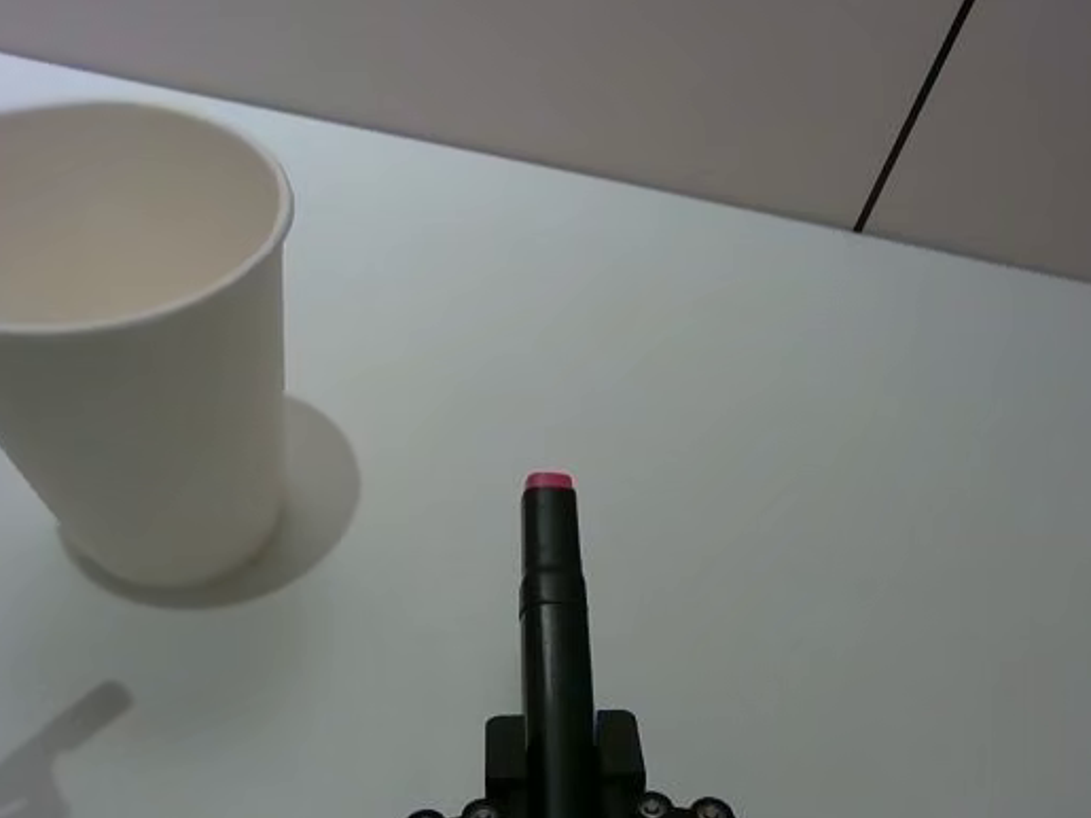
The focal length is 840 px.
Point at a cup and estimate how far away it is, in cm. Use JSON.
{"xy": [75, 257], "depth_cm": 21.4}
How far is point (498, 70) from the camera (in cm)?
39.6
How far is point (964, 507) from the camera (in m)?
0.323
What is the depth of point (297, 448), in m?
0.289
